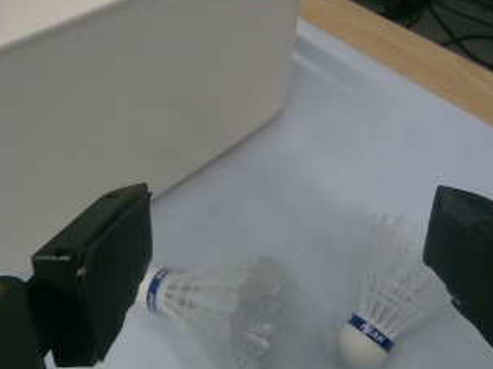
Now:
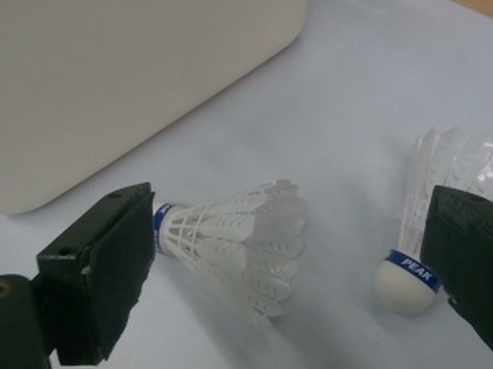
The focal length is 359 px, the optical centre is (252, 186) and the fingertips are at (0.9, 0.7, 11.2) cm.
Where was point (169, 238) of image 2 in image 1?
[164, 302]
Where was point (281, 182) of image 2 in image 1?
[261, 260]
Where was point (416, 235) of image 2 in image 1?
[373, 302]
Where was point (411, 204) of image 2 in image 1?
[368, 276]
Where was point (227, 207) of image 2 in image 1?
[215, 281]
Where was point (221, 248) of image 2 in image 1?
[208, 316]
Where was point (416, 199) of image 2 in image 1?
[372, 272]
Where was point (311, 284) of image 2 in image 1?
[285, 341]
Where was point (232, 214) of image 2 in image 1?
[220, 288]
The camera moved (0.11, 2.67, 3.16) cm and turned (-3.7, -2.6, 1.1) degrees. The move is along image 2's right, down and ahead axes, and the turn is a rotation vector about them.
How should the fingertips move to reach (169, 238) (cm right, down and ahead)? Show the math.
Match in image 1: (164, 302)
Lens distortion: small
Corrected for the turn = (164, 302) rotated by (3.7, 2.6, -1.1) degrees = (184, 277)
Disparity in y = 277 − 238 = 39 px
Pixels from centre = 277 − 186 = 91 px
Depth = (focal length × move down − pixels from centre × move ahead) / disparity = (359 × 2.67 − 91 × 3.16) / 39 = (958.53 − 287.56) / 39 = 670.97 / 39 = 17.2 cm
Right of the camera = (x − centre x) × depth / focal length = (169 − 252) × 17.2 / 359 = -4.0 cm
Down from the camera = (y − centre y) × depth / focal length = (238 − 186) × 17.2 / 359 = 2.5 cm
Offset = (right, down, depth) − fingertips = (-4.0, 2.5, 17.2) − (0.9, 0.7, 11.2) = (-4.9, 1.8, 6.0) cm
Between the fingers? no
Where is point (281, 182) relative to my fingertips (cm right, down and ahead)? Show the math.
Match in image 1: (261, 260)
Lens distortion: small
Corrected for the turn = (261, 260) rotated by (3.7, 2.6, -1.1) degrees = (278, 236)
Disparity in y = 236 − 182 = 54 px
Pixels from centre = 236 − 186 = 50 px
Depth = (focal length × move down − pixels from centre × move ahead) / disparity = (359 × 2.67 − 50 × 3.16) / 54 = (958.53 − 158) / 54 = 800.53 / 54 = 14.8 cm
Right of the camera = (x − centre x) × depth / focal length = (281 − 252) × 14.8 / 359 = 1.2 cm
Down from the camera = (y − centre y) × depth / focal length = (182 − 186) × 14.8 / 359 = -0.2 cm
Offset = (right, down, depth) − fingertips = (1.2, -0.2, 14.8) − (0.9, 0.7, 11.2) = (0.3, -0.9, 3.6) cm
Between the fingers? no
